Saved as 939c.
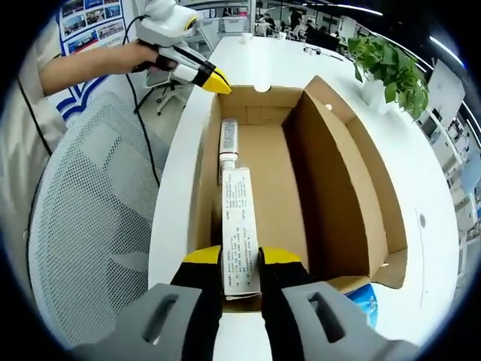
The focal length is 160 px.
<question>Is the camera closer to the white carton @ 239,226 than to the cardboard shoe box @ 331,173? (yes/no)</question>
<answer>Yes.</answer>
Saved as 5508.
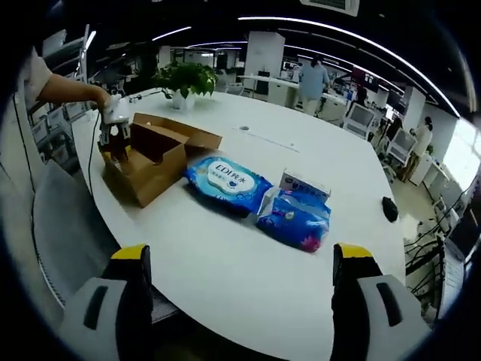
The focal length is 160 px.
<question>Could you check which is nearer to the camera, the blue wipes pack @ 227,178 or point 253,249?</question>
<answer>Point 253,249.</answer>
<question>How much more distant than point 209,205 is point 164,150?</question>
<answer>6 centimetres.</answer>
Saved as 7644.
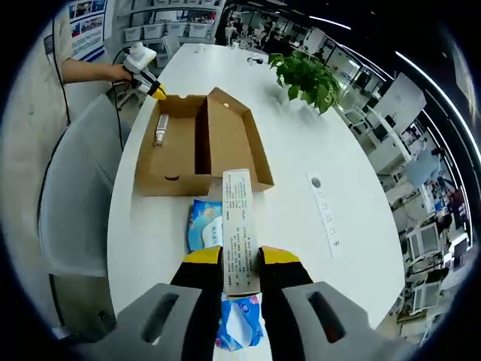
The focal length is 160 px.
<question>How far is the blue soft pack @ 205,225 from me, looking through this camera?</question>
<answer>29 centimetres.</answer>
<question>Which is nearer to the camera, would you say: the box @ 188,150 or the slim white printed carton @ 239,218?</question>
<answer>The slim white printed carton.</answer>
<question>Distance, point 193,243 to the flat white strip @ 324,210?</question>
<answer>39 centimetres.</answer>
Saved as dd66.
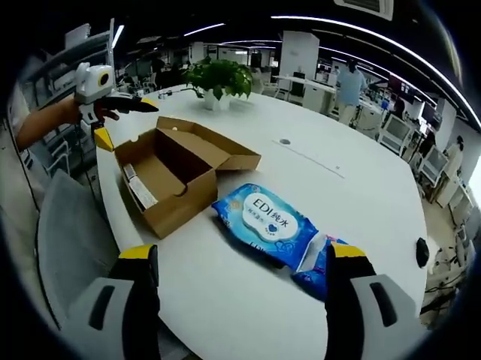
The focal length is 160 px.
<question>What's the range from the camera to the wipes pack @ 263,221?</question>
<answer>26 centimetres.</answer>
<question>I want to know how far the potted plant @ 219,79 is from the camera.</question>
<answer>63 centimetres.</answer>
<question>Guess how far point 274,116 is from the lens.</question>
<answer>77 centimetres.</answer>
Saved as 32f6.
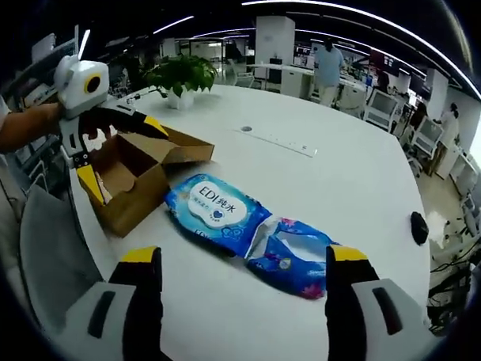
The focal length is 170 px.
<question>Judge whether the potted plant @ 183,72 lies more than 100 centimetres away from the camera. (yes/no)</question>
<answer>No.</answer>
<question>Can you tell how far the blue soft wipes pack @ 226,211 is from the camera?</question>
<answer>28 centimetres.</answer>
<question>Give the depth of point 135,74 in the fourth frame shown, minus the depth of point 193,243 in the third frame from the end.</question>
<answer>362 centimetres.</answer>
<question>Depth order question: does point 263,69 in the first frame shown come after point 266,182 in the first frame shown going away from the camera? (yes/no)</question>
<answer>Yes.</answer>
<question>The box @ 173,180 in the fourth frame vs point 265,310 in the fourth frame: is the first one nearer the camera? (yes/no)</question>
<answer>No.</answer>
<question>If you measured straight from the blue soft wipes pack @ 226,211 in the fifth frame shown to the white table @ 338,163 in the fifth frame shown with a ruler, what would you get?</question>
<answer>36 centimetres.</answer>
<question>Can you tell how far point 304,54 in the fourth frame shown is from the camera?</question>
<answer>385 centimetres.</answer>
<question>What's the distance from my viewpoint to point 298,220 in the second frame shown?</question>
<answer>25 centimetres.</answer>
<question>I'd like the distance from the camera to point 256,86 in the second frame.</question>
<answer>432 centimetres.</answer>
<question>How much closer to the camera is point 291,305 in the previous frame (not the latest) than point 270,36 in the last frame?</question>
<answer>364 centimetres.</answer>
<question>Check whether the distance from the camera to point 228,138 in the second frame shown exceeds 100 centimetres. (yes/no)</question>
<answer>No.</answer>
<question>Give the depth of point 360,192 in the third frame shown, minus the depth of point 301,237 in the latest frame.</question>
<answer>32 centimetres.</answer>
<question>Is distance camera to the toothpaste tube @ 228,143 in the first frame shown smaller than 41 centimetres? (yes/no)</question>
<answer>Yes.</answer>
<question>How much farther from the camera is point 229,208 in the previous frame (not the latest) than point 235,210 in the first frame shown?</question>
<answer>16 centimetres.</answer>
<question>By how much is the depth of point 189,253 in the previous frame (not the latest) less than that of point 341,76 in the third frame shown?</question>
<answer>393 centimetres.</answer>
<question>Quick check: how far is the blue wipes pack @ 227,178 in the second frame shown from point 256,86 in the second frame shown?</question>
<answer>491 centimetres.</answer>
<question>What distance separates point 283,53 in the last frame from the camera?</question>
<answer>410 centimetres.</answer>
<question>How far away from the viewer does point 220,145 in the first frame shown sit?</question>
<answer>24 centimetres.</answer>
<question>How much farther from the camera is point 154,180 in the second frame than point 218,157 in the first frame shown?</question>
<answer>7 centimetres.</answer>
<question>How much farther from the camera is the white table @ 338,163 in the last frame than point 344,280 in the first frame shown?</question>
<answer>33 centimetres.</answer>
